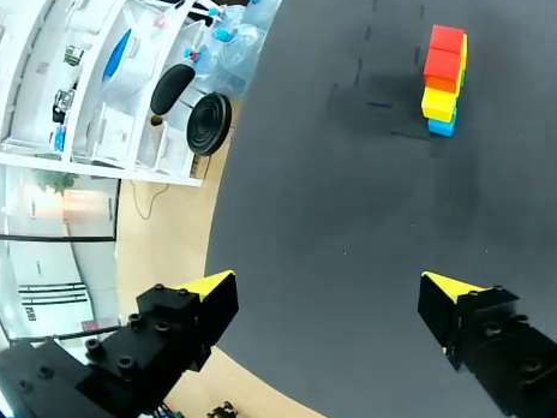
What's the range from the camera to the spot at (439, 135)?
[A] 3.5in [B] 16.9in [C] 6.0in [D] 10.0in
[D] 10.0in
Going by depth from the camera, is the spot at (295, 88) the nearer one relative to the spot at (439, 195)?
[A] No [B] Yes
[A] No
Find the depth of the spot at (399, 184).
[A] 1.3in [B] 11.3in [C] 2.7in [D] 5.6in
[B] 11.3in
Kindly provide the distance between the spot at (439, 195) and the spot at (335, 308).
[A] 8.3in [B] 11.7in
[A] 8.3in
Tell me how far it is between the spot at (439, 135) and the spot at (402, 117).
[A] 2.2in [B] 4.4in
[A] 2.2in
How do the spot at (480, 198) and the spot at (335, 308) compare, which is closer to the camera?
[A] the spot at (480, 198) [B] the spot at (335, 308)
[A] the spot at (480, 198)
